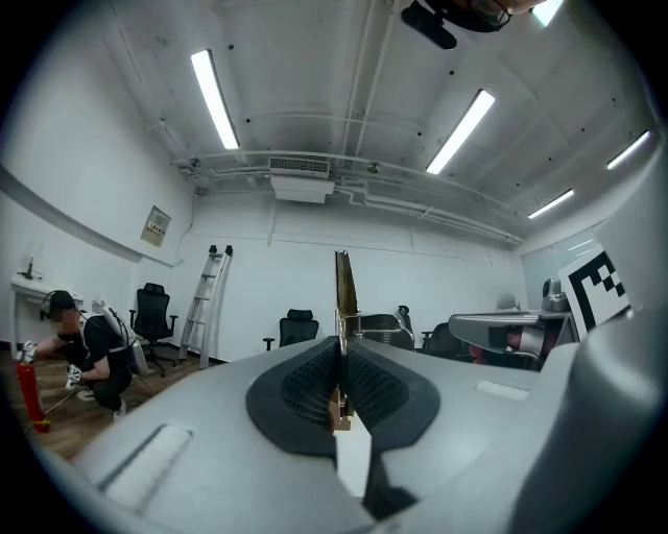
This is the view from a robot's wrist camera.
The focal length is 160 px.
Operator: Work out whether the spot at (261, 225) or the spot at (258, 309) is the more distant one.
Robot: the spot at (261, 225)
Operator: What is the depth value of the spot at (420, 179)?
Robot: 756cm
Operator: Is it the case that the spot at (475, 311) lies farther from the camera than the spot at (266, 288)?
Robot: yes
